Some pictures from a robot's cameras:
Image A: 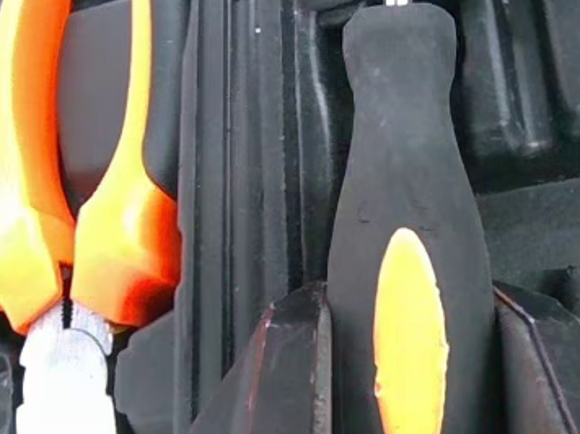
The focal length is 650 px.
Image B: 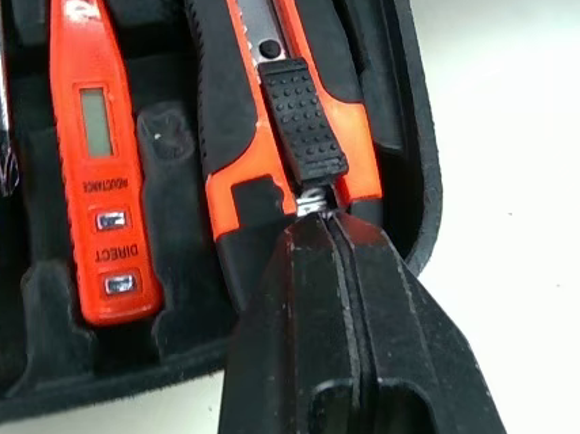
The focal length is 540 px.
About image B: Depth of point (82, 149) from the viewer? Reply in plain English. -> The distance between the lens and point (82, 149) is 116 mm.
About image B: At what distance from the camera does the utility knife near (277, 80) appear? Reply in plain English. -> The camera is separated from the utility knife near (277, 80) by 116 mm.
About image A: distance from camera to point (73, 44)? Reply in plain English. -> The depth of point (73, 44) is 152 mm.
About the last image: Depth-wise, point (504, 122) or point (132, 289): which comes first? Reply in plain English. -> Between point (504, 122) and point (132, 289), the one closer to the camera is point (132, 289).
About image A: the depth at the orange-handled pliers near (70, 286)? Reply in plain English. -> The orange-handled pliers near (70, 286) is at a depth of 125 mm.
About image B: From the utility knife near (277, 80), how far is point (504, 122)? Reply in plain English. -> As the crow flies, the utility knife near (277, 80) to point (504, 122) is 69 mm.
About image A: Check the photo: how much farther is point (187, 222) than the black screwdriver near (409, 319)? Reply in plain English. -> The additional distance from the camera to point (187, 222), beyond the black screwdriver near (409, 319), is 37 mm.
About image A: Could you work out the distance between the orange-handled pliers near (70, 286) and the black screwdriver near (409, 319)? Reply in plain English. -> The vector from the orange-handled pliers near (70, 286) to the black screwdriver near (409, 319) has a length of 73 mm.
